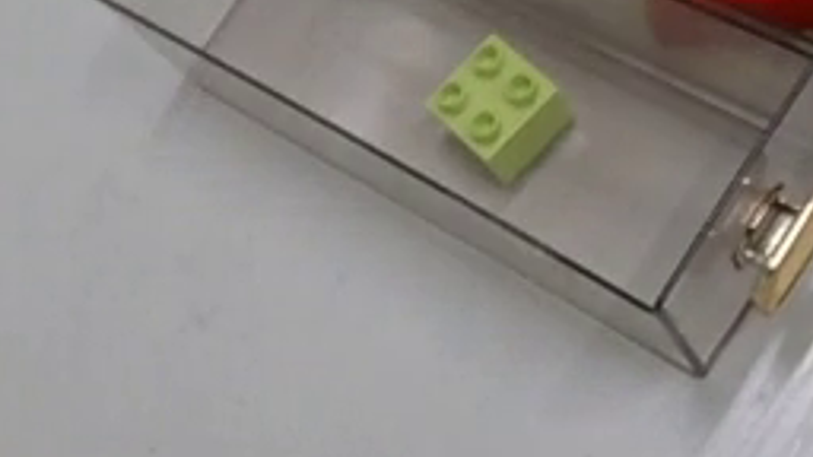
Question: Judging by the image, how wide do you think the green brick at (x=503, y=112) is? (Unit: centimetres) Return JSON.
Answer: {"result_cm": 3.7}

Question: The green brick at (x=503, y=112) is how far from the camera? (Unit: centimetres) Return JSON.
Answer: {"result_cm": 37.9}

